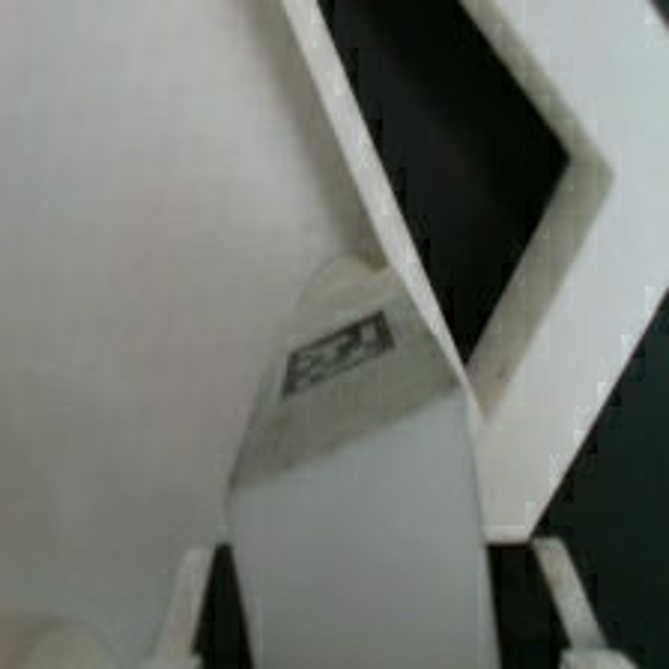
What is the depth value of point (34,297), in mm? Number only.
142
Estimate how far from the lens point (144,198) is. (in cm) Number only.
13.8
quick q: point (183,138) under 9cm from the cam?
No
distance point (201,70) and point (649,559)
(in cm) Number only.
16.3
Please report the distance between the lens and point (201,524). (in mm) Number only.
144
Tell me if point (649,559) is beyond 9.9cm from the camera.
Yes
